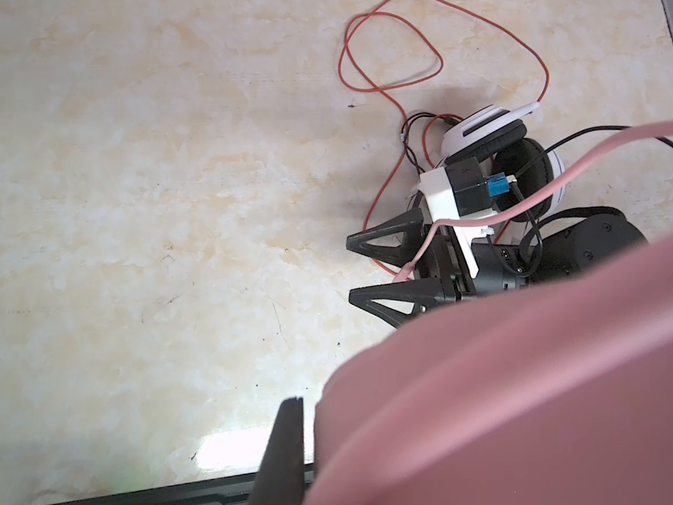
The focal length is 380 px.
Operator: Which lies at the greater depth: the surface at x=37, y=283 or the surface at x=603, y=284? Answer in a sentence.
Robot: Between the surface at x=37, y=283 and the surface at x=603, y=284, the one lying at greater depth is the surface at x=37, y=283.
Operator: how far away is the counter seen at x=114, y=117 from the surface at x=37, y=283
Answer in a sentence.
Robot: The distance of the surface at x=37, y=283 from the counter seen at x=114, y=117 is about 20.1cm.
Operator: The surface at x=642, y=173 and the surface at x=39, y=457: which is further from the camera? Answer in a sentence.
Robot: Comparing the surface at x=642, y=173 with the surface at x=39, y=457, the object at greater depth is the surface at x=642, y=173.
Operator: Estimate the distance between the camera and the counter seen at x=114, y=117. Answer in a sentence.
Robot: The z-distance from the camera to the counter seen at x=114, y=117 is 44.2cm.
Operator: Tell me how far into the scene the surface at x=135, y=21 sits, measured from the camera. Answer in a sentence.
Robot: Measured from the camera, the surface at x=135, y=21 is 45.5cm away.
